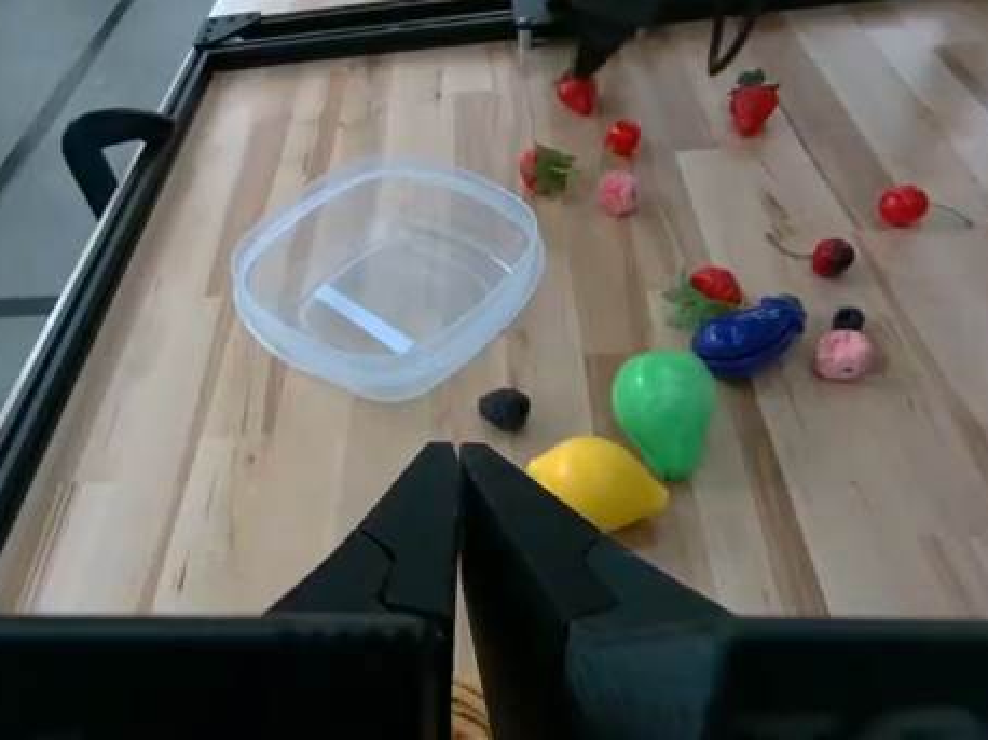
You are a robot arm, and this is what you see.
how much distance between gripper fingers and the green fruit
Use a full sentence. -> The distance separating the green fruit from the fingertips is 24.9 centimeters.
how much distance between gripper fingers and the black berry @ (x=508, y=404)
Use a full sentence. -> The distance separating the black berry @ (x=508, y=404) from the fingertips is 27.5 centimeters.
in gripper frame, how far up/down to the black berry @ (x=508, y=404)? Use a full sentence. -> For the arm to point straight at the black berry @ (x=508, y=404), its up/down shift in the tool frame is 9.8 centimeters down.
